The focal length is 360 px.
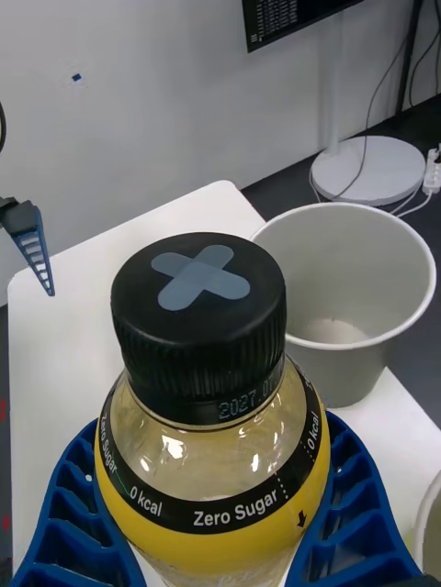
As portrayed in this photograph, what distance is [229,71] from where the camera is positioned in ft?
5.18

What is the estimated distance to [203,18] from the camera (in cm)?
139.2

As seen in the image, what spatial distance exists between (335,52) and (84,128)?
121.8cm

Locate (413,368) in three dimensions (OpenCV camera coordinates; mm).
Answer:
(688, 250, 1249)

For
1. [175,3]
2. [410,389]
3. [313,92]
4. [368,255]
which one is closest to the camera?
[368,255]

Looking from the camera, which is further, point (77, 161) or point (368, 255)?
point (77, 161)

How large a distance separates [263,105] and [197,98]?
1.172ft

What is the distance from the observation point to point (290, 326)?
588 mm

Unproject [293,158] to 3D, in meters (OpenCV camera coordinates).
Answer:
(0.446, -0.806, 2.087)

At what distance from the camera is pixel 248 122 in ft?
5.90

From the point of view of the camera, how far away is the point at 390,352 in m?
0.39

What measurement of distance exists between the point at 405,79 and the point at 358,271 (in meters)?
2.07

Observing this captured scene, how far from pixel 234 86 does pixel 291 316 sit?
57.26 inches

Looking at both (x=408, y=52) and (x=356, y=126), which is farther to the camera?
(x=356, y=126)

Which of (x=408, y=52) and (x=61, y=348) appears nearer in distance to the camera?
(x=61, y=348)

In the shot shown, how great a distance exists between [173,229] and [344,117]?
1.69m

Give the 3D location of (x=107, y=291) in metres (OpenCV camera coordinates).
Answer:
(-0.236, -0.012, 0.777)

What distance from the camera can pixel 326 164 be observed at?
2012 millimetres

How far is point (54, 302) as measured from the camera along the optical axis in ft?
2.59

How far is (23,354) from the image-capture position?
0.72 meters

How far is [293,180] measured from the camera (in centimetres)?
206.6

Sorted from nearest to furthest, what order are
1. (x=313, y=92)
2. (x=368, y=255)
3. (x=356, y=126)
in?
(x=368, y=255)
(x=313, y=92)
(x=356, y=126)

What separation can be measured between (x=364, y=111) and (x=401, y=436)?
83.14 inches
